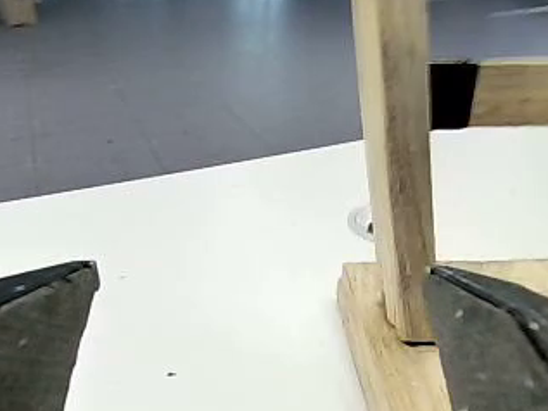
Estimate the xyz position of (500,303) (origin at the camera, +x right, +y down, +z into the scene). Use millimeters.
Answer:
(32, 14, 74)

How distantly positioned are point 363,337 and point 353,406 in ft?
0.10

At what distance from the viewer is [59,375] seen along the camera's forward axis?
84 mm

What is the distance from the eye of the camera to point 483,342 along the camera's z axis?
0.245 feet

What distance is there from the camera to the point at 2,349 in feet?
0.22

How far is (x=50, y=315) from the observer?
3.22 inches

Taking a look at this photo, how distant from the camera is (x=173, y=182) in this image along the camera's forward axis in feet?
1.38

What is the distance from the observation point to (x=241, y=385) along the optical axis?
0.24 metres

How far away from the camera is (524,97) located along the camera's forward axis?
0.689 ft

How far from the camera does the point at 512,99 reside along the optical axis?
211 millimetres

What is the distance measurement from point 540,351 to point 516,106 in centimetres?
17.2

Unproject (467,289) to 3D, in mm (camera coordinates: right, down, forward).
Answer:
(31, 14, 83)

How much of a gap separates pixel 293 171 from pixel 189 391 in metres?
0.23

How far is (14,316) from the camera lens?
7.1 cm

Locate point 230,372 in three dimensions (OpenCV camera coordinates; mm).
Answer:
(-21, 80, 244)
